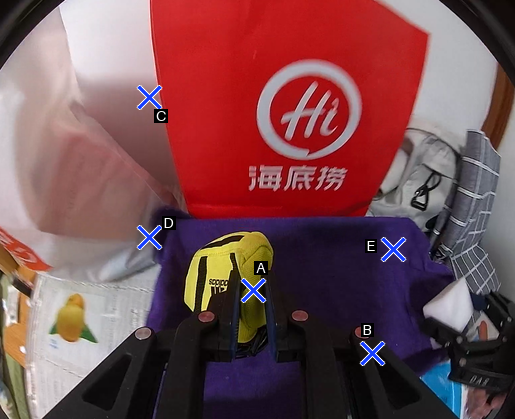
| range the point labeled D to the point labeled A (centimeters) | 15 |
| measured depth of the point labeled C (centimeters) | 21 |
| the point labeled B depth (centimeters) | 5 |
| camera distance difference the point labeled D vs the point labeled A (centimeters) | 9 |
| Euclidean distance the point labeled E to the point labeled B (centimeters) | 24 |
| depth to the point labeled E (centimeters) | 24 |
